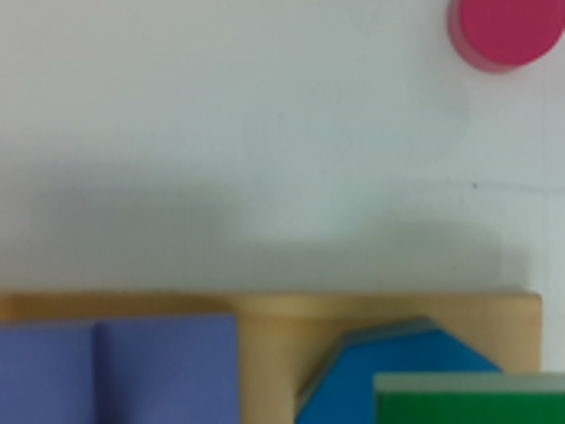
Camera-to-surface at (471, 331) range?
13.0 inches, roughly.
Camera-to-surface at (315, 409) range?
11.8 inches, roughly.
Camera-to-surface at (409, 194) range?
13.6 inches, roughly.
Camera-to-surface at (174, 60) range?
13.6 inches, roughly.
Camera-to-surface at (89, 269) range?
13.7 inches, roughly.
Camera-to-surface at (357, 89) range?
13.5 inches, roughly.
Work out how far the surface at (360, 366) is from the camera's viewpoint.
Approximately 11.7 inches.
Measure how far the surface at (89, 269) and the surface at (357, 89) are from each other.
Looks like 4.3 inches.
